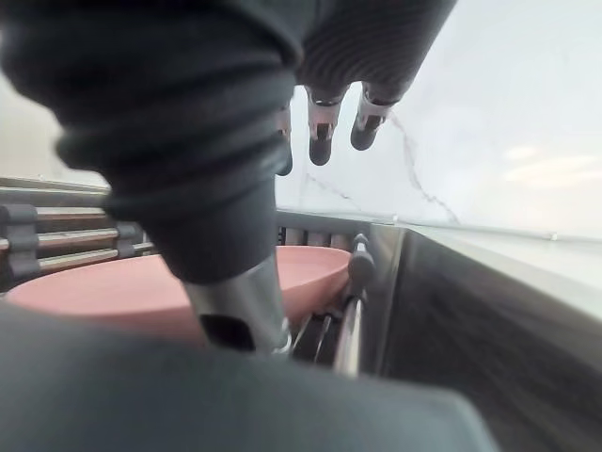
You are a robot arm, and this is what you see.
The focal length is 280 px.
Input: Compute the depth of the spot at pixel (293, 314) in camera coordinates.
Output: Depth: 105 millimetres.
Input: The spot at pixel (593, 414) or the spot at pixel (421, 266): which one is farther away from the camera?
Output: I think the spot at pixel (421, 266).
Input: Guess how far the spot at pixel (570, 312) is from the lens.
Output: Close to 88 millimetres.
